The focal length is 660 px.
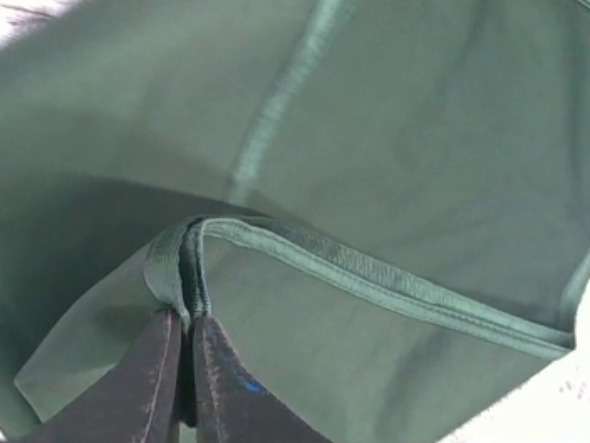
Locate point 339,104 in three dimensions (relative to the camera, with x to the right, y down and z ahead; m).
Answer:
(0.015, -0.042, 0.244)

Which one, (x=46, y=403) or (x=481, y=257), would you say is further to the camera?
(x=481, y=257)

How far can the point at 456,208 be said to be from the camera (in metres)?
0.290

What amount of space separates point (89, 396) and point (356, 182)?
0.597ft

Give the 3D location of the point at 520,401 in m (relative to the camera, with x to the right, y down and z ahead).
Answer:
(0.114, 0.093, 0.354)

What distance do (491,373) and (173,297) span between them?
0.219 metres

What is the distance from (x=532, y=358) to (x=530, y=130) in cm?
11.5

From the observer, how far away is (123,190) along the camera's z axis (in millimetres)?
205

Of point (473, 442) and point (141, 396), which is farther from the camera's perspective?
point (473, 442)

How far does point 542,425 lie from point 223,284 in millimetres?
226

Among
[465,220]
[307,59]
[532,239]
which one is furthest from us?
[532,239]

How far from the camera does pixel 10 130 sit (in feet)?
0.574

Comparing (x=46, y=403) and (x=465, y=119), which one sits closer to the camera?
(x=46, y=403)

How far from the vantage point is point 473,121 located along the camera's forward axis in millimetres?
280

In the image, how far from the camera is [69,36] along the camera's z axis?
0.587ft

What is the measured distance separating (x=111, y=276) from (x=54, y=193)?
3.1 cm

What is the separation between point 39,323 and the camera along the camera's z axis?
0.202 m

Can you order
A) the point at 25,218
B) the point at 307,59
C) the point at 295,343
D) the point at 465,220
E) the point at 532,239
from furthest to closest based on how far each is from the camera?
the point at 532,239 > the point at 465,220 > the point at 295,343 > the point at 307,59 > the point at 25,218

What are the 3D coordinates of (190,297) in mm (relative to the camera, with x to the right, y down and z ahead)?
(-25, 18, 153)

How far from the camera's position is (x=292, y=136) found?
0.237 meters

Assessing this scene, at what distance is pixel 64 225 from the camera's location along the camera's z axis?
19.7 centimetres

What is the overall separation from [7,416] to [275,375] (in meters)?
0.101

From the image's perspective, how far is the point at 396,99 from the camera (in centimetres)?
25.8
